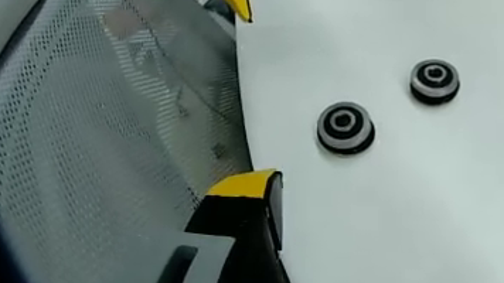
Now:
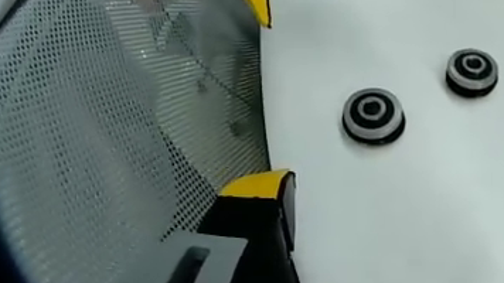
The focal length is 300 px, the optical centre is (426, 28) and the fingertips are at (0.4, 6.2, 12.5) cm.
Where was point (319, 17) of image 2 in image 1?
[290, 33]
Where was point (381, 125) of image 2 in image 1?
[352, 136]
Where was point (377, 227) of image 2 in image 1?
[356, 229]
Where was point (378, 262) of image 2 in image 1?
[360, 261]
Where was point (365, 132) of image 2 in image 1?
[339, 142]
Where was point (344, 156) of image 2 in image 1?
[321, 165]
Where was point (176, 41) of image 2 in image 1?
[160, 67]
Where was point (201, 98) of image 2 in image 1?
[184, 123]
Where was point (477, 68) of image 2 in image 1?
[439, 77]
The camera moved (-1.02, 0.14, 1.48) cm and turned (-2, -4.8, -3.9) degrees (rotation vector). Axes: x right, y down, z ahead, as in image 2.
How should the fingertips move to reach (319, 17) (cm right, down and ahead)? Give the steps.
In image 1: (290, 33)
Lens distortion: too large to triangulate
Depth ≈ 30.7 cm
Right of the camera ≈ -11.5 cm
Down from the camera ≈ -1.1 cm
Offset = (right, down, depth) - fingertips = (-11.5, -1.1, 30.7) - (0.4, 6.2, 12.5) = (-11.9, -7.3, 18.2) cm
Between the fingers? no
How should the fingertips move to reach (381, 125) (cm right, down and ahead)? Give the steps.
In image 1: (352, 136)
Lens distortion: small
Corrected for the turn = (352, 136) rotated by (2, 4.8, 3.9) degrees = (372, 118)
Disparity in x = 372 - 381 = -9 px, too small to triangulate
Depth ≈ 19.4 cm
Right of the camera ≈ -3.0 cm
Down from the camera ≈ 6.6 cm
Offset = (right, down, depth) - fingertips = (-3.0, 6.6, 19.4) - (0.4, 6.2, 12.5) = (-3.4, 0.4, 6.9) cm
Between the fingers? no
